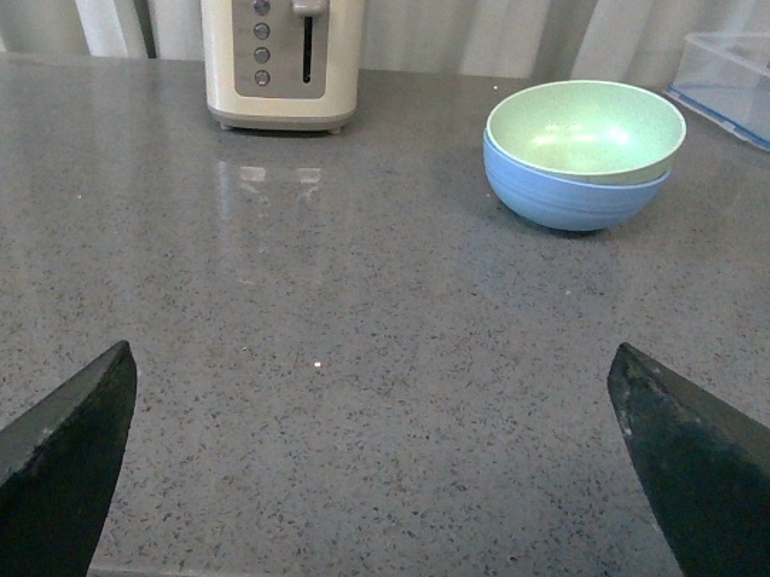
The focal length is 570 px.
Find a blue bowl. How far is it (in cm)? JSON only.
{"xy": [550, 200], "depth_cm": 38.5}
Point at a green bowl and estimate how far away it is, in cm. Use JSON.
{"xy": [585, 131], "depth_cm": 46.3}
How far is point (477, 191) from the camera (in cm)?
48.1
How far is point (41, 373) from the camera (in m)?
0.290
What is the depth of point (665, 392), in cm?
8.5
